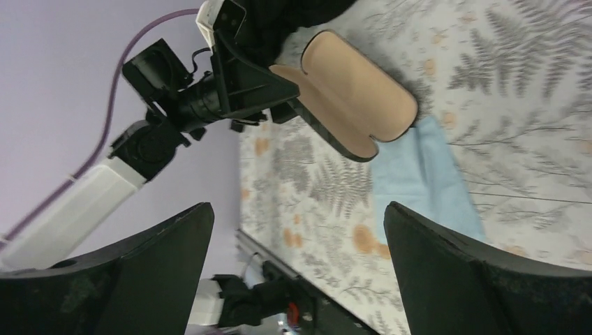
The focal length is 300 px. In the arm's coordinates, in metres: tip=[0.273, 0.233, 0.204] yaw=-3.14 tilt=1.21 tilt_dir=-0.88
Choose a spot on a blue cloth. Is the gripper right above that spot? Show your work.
Blue cloth: pixel (418, 181)
Spot straight below the gripper: (504, 183)
Gap right in the image ≈ -0.085 m
Gap up in the image ≈ -0.005 m
Image right, in the arm's axes = (cos(yaw), sin(yaw)) = (cos(-3.14), sin(-3.14)) = (-1.000, -0.002)
Image up, in the arm's axes = (-sin(yaw), cos(yaw)) = (0.002, -1.000)
Move = gap right × image right + gap up × image up = -0.085 × (-1.000, -0.002) + (-0.005) × (0.002, -1.000) = (0.085, 0.005) m
Goal = tip + move = (0.273, 0.233) + (0.085, 0.005) = (0.358, 0.238) m
Length of the move = √(0.085² + 0.005²) = 0.085 m
Lined up (within 0.02 m)? 0.085 ≥ 0.02, so no
